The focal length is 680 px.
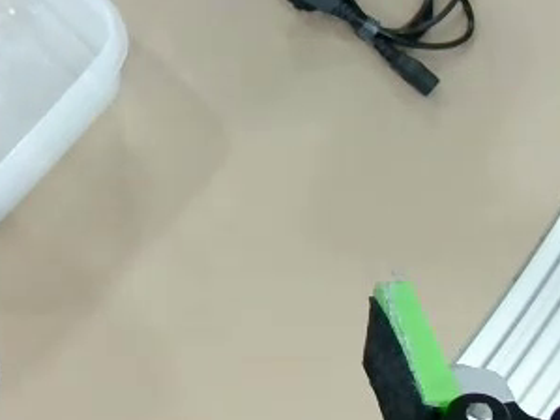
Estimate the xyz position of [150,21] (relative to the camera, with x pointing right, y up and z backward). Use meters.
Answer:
(-0.111, 0.164, -0.568)

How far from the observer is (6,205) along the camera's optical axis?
1.628 feet

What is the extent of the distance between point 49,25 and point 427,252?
37.7cm

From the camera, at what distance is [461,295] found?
0.551 meters

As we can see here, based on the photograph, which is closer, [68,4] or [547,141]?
[68,4]

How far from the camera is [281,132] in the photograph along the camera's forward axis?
22.09 inches

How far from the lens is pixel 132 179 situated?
54.8 cm

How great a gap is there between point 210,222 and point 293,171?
0.079 m

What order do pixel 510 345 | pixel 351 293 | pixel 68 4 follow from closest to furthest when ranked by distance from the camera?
pixel 68 4, pixel 351 293, pixel 510 345

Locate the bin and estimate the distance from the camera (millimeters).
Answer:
[83, 100], 460 millimeters

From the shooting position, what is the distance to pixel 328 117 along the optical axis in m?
0.565

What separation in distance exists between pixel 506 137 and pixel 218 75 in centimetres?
25.7

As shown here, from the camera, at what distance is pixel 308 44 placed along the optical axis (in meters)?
0.573

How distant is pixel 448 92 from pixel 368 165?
9.9cm

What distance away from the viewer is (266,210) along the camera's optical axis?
551 mm

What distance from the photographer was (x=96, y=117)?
55.3 cm

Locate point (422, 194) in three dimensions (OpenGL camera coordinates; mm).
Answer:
(119, 12, -561)
